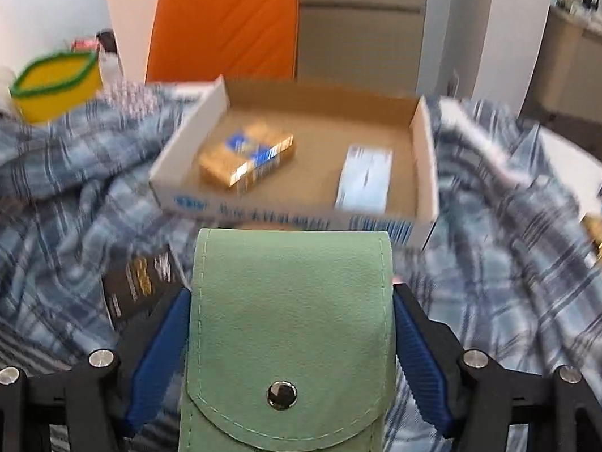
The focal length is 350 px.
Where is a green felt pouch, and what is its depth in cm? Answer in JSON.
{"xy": [289, 354], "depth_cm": 10.3}
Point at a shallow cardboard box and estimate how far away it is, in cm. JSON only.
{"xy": [300, 161], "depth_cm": 35.7}
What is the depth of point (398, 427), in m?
0.173
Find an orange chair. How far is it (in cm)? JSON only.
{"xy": [226, 17], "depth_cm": 62.3}
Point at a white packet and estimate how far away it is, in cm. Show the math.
Location: (365, 178)
Endpoints: (340, 176), (389, 183)
Apparent size = √((389 - 340)² + (183 - 176)²) = 49 px
Real size ≈ 4.2 cm
Depth = focal length × real size / apparent size = 350 × 4.2 / 49 = 30.0 cm
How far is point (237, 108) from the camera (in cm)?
42.8
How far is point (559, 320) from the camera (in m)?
0.194
